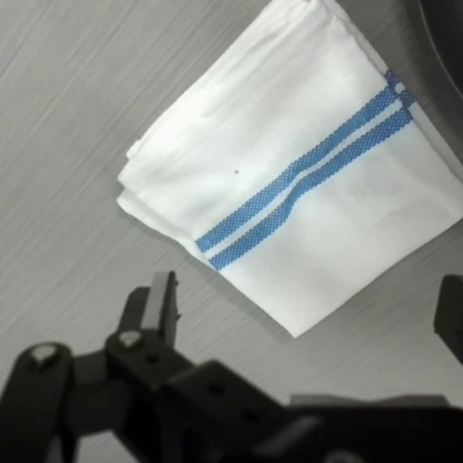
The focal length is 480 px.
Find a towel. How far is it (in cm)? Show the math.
Location: (294, 172)
Edge pixels: (190, 252), (399, 82)
Size in the image = √((399 − 190)² + (252 − 82)²) = 269 px
True size ≈ 15.6 cm
Depth = focal length × true size ÷ size in the image = 480 × 15.6 ÷ 269 = 27.8 cm
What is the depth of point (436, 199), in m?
0.274
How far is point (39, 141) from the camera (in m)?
0.281
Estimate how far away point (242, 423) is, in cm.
8.4
